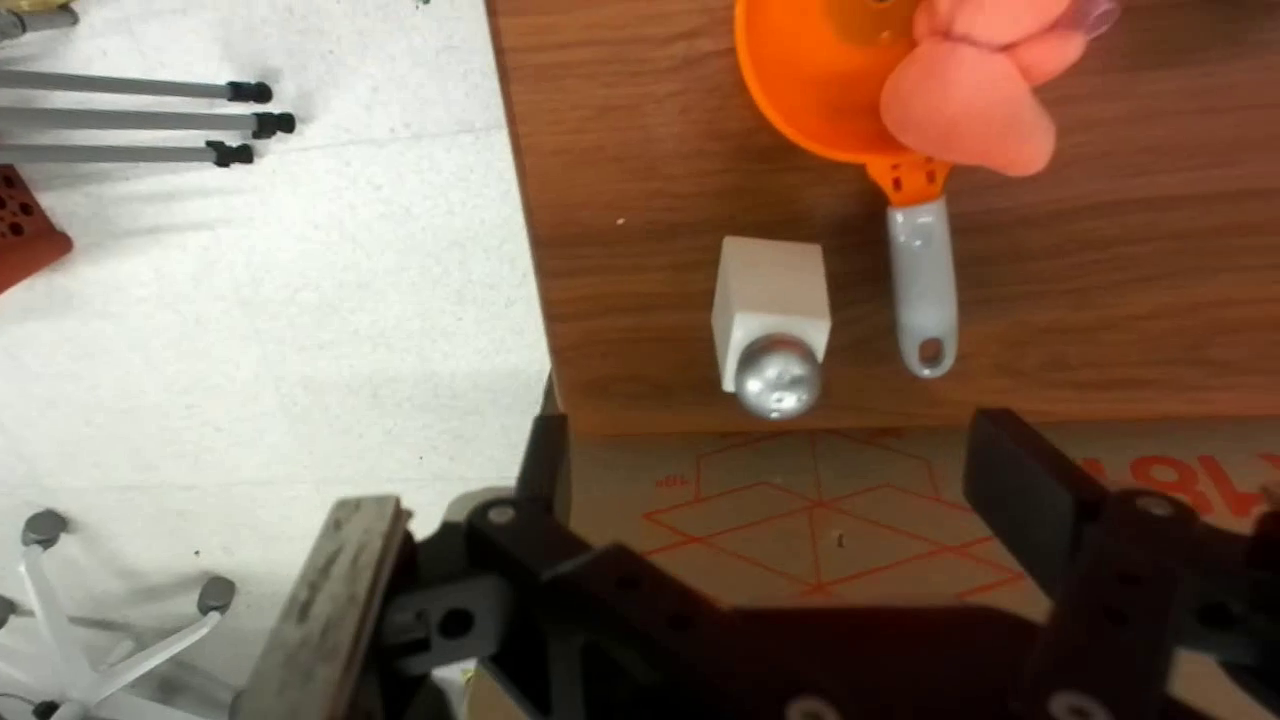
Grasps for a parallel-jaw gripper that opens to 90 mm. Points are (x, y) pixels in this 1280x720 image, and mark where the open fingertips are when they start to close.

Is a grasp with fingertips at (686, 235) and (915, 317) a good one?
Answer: No

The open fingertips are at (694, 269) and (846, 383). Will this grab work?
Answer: Yes

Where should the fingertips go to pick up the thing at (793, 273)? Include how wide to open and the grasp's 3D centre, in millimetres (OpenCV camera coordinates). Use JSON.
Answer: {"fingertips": [[685, 346], [865, 327]], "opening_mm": 56, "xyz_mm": [43, -7, 233]}

